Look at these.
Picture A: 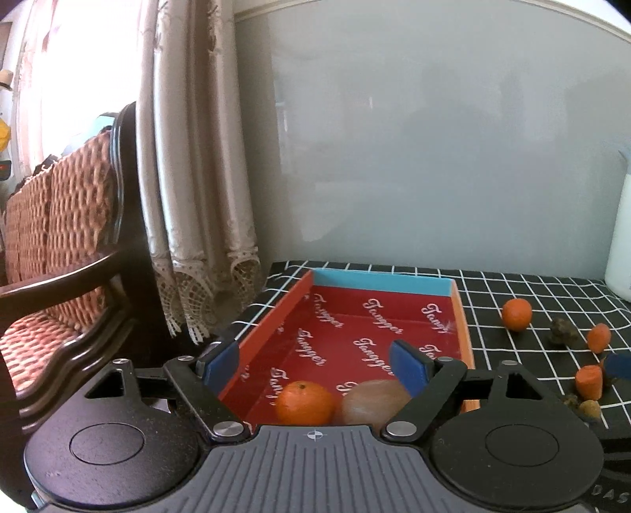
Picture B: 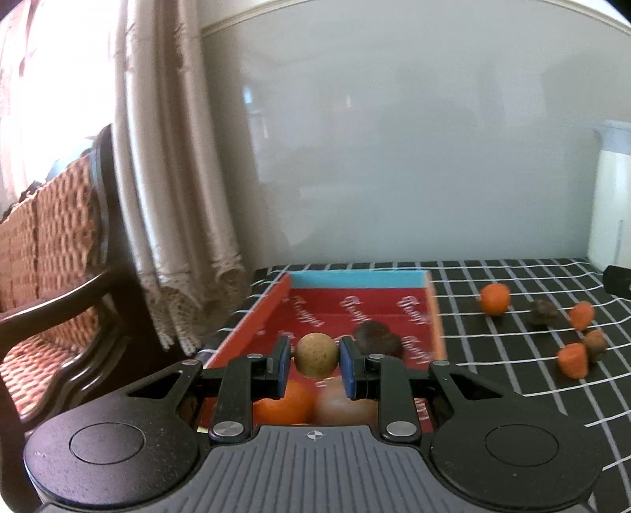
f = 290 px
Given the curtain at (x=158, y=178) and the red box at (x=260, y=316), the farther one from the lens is the curtain.
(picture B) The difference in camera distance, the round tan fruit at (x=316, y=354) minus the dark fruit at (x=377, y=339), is -13.0 cm.
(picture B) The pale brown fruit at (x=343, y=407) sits 17.9 cm from the camera.
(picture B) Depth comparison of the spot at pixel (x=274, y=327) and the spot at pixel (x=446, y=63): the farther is the spot at pixel (x=446, y=63).
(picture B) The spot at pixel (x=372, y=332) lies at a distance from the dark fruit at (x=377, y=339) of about 0.9 cm.
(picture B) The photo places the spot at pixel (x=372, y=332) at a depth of 26.1 cm.
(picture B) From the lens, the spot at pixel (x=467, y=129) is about 40.9 cm away.
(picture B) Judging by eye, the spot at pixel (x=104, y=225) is 52.0 cm from the camera.
